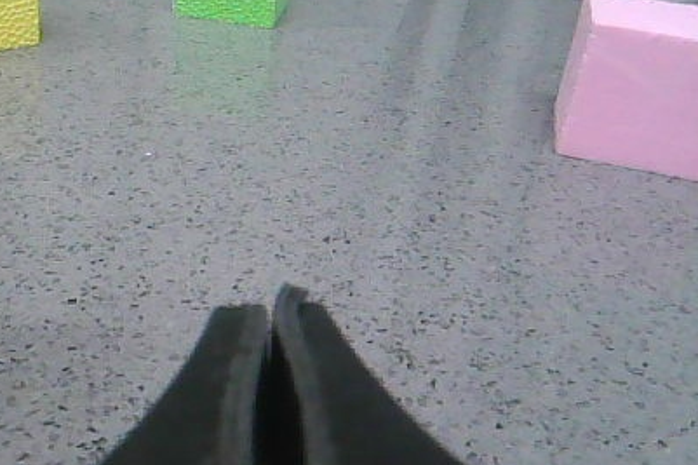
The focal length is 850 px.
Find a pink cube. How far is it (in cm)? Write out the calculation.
Position in the image: (655, 79)
Endpoints: (638, 167), (670, 3)
Span in pixels = sqrt((670 - 638)**2 + (167 - 3)**2) = 167 px
Real span ~ 7.4 cm
Distance = focal length * real span / span in pixels = 850 * 7.4 / 167 = 37.7 cm
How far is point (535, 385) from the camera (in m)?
0.232
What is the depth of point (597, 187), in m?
0.346
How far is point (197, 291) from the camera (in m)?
0.255
